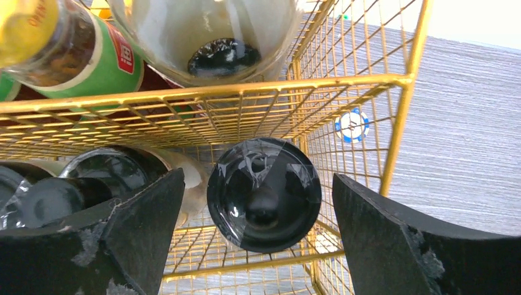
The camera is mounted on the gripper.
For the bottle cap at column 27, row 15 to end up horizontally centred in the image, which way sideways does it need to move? right
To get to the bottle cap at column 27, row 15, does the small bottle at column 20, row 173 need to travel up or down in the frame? up
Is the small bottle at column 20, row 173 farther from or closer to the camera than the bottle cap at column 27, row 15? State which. farther
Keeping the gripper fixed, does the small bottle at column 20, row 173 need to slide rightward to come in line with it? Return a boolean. True
